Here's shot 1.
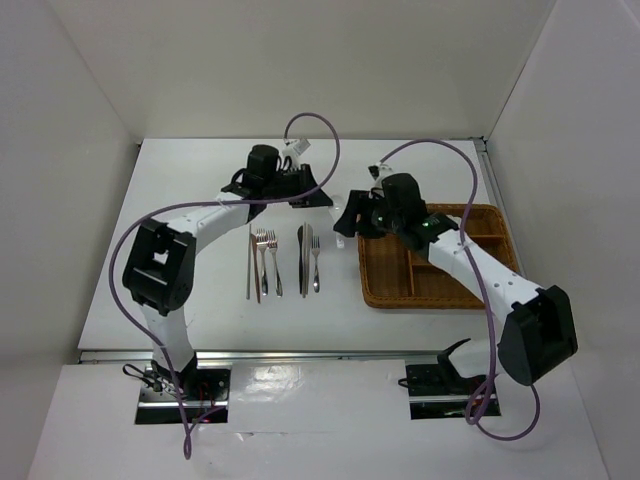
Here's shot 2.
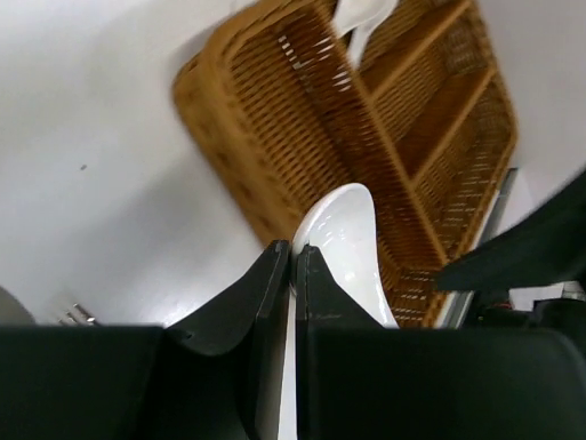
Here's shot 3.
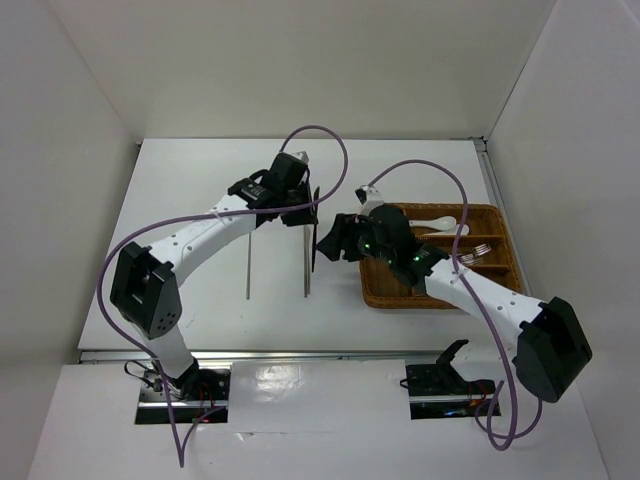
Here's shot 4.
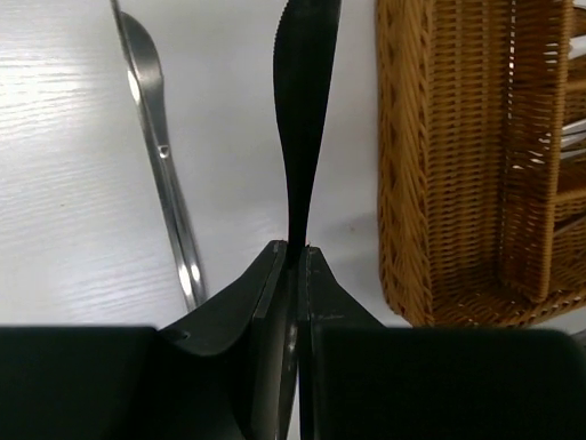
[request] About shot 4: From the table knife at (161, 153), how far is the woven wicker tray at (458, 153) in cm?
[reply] 22.6
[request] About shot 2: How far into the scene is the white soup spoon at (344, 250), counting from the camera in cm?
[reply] 16.4
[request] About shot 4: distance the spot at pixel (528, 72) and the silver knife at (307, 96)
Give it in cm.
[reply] 28.3
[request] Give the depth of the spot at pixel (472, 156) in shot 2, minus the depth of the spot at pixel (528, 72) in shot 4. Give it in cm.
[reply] 23.3
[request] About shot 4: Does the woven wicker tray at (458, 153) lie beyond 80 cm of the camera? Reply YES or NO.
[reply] NO
